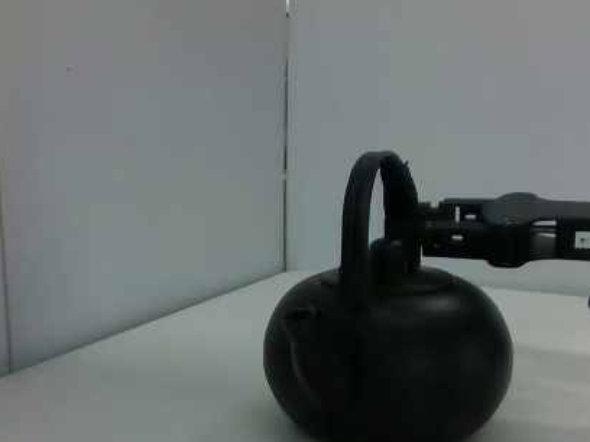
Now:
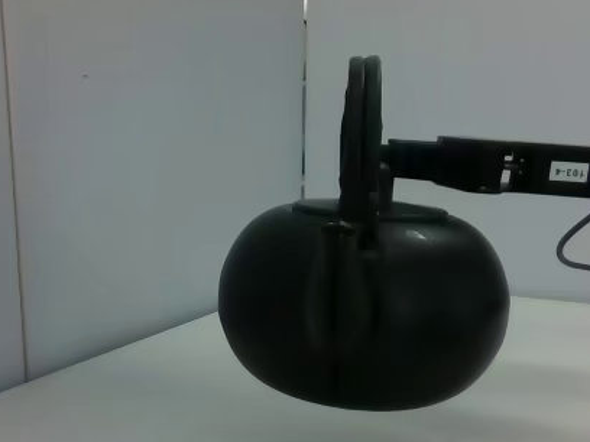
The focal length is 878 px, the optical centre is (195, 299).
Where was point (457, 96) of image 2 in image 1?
[437, 89]
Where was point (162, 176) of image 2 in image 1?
[146, 169]
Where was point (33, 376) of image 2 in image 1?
[19, 366]
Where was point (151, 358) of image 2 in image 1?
[135, 349]
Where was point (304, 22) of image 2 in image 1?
[286, 15]
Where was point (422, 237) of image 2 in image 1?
moved
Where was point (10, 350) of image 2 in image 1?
out of view
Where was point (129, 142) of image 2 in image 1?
[113, 135]
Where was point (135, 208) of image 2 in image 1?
[119, 201]
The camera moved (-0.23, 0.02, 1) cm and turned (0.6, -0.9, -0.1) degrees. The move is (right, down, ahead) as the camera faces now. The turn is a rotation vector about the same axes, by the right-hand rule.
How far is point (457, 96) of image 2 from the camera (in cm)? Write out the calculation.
Match in image 1: (437, 89)
Lens distortion: small
With the camera's turn undone = (437, 89) rotated by (-0.6, 0.9, 0.1) degrees = (452, 98)
Parallax in x = 452 - 457 = -5 px, too small to triangulate
Estimated depth ≈ 83.1 cm
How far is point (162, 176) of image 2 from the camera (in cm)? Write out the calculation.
Match in image 1: (146, 169)
Lens distortion: small
With the camera's turn undone = (146, 169) rotated by (-0.6, 0.9, 0.1) degrees = (160, 178)
Parallax in x = 160 - 162 = -2 px, too small to triangulate
Estimated depth ≈ 72.9 cm
